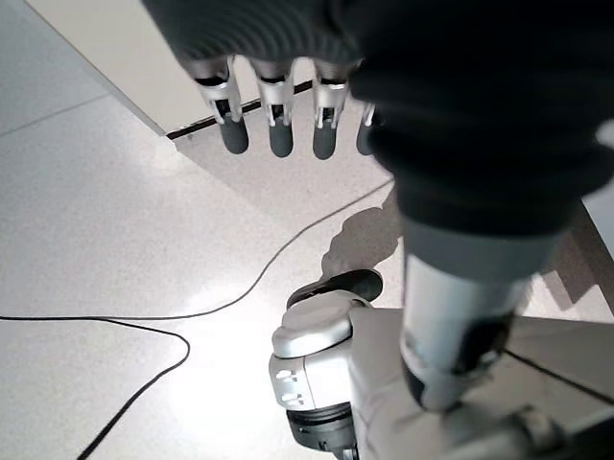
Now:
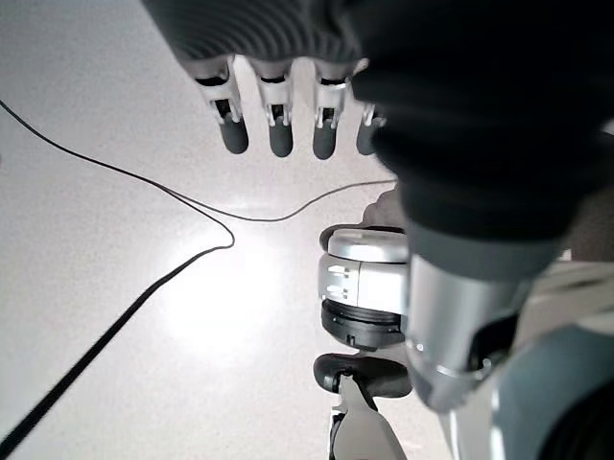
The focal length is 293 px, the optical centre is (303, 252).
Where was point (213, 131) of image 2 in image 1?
[146, 246]
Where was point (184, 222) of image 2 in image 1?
[144, 347]
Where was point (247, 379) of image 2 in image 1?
out of view
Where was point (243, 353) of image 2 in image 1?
out of view
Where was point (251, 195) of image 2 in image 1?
[204, 293]
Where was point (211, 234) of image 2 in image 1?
[176, 348]
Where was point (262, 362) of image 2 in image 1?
out of view
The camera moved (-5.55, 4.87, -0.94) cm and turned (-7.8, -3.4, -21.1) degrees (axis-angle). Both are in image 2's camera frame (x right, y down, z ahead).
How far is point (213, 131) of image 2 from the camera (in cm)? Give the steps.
Same point in image 1: (146, 246)
Lens distortion: small
With the camera's turn undone = (146, 246) rotated by (7.8, 3.4, 21.1) degrees = (184, 154)
Parallax in x = 184 - 213 = -29 px
Pixels from centre = 184 - 303 = -119 px
Depth = (focal length · move right - pixels from centre · move ahead) / parallax = (293 · (-5.55) - (-119) · (-0.94)) / (-29) = (-1626.15 - 111.86) / (-29) = -1738.01 / (-29) = 59.9 cm
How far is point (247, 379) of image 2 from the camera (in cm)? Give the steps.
Same point in image 1: out of view, so can't triangulate
Estimated depth ≈ 56.7 cm
